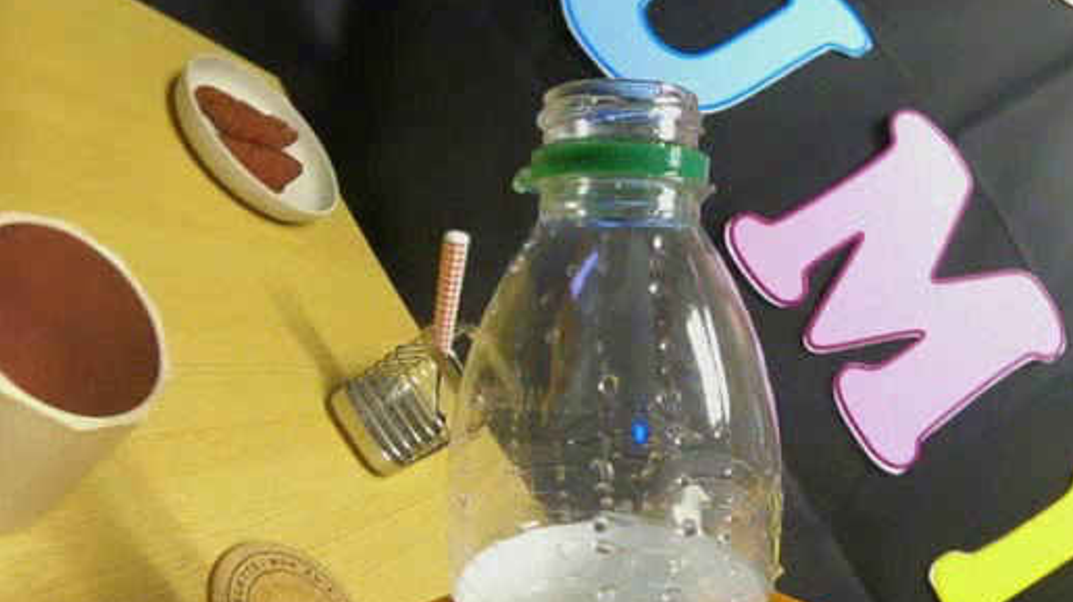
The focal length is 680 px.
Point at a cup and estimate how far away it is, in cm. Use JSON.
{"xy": [46, 286], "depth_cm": 15.1}
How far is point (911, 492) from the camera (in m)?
0.680
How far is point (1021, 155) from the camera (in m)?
0.673
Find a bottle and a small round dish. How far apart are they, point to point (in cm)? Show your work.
Bottle: at (611, 421), depth ≈ 9.9 cm
Small round dish: at (259, 192), depth ≈ 50.7 cm
Gap in the image plane ≈ 32.9 cm
Depth gap = 50.7 - 9.9 = 40.8 cm
Straight-line distance = √(gap in the image plane² + depth gap²) = √(32.9² + 40.8²) = 52.4 cm
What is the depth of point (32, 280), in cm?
14.6
